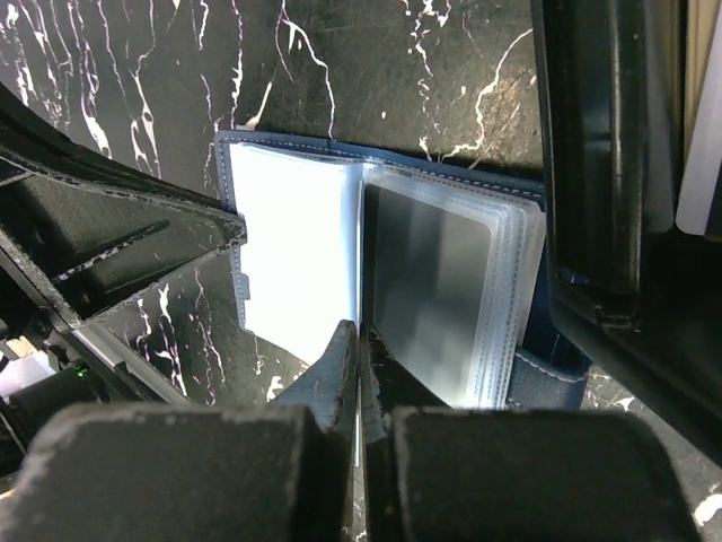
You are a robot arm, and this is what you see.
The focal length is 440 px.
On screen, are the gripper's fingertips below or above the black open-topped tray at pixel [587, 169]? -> below
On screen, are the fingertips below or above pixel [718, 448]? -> above
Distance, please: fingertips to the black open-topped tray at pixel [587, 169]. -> about 8.7 cm
